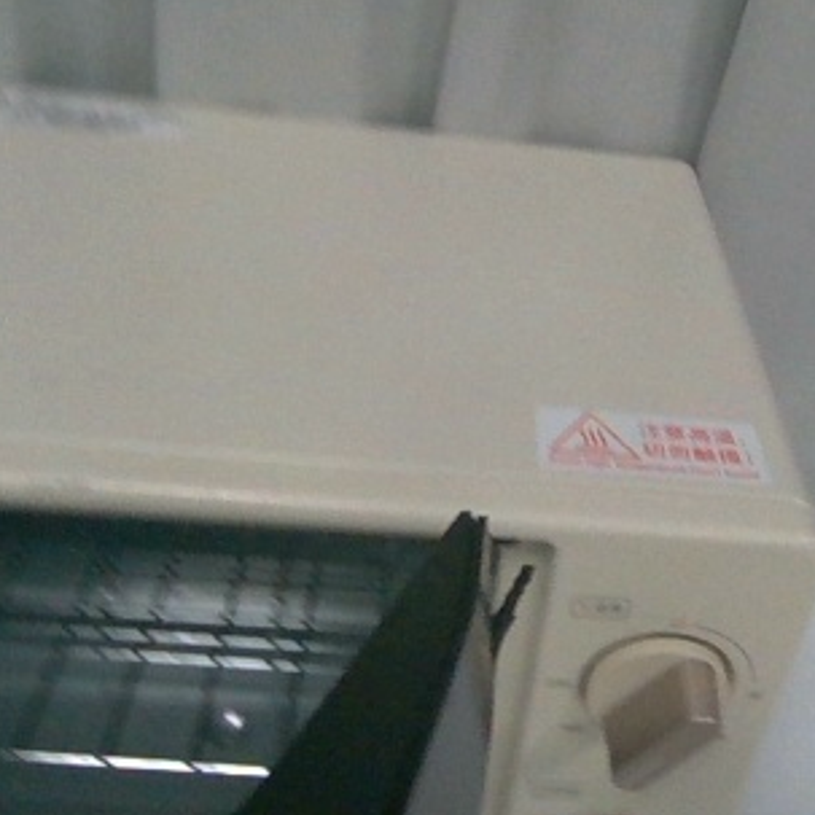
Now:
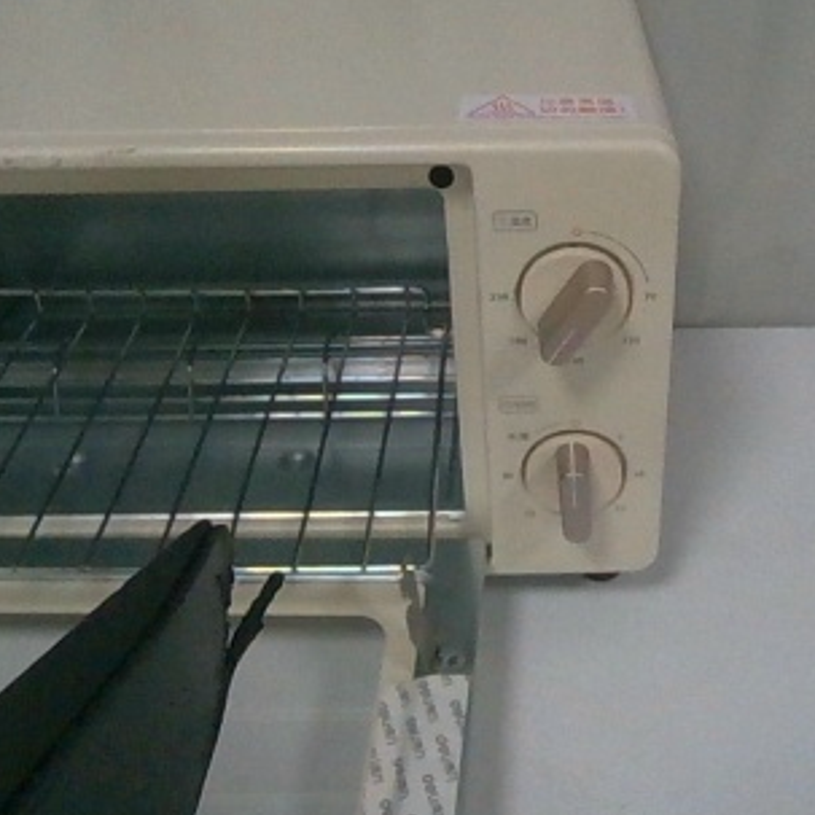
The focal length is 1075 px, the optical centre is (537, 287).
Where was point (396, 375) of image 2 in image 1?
hidden
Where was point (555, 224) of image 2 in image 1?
[651, 614]
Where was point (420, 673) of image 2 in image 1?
out of view
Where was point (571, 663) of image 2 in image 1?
out of view
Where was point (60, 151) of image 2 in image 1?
out of view
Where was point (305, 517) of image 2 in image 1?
out of view
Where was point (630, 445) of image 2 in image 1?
out of view
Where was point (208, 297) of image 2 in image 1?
hidden
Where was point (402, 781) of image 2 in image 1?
out of view
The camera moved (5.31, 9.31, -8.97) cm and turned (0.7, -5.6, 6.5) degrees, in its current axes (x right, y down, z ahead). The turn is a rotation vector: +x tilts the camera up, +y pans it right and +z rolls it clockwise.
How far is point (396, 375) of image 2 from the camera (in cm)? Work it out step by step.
Match in image 1: hidden, so can't triangulate
Depth ~ 49.0 cm
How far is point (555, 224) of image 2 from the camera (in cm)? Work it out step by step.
Match in image 1: (651, 614)
Lens distortion: small
With the camera's turn undone = (651, 614) rotated by (-0.7, 5.6, -6.5) degrees = (797, 613)
Shift in y = 613 - 224 = 389 px
Pixels from centre = 613 - 287 = 326 px
Depth = (focal length * move down - pixels from centre * move ahead) / shift = (1075 * 9.31 - 326 * (-8.97)) / 389 = (10008.25 - (-2924.22)) / 389 = 12932.47 / 389 = 33.2 cm
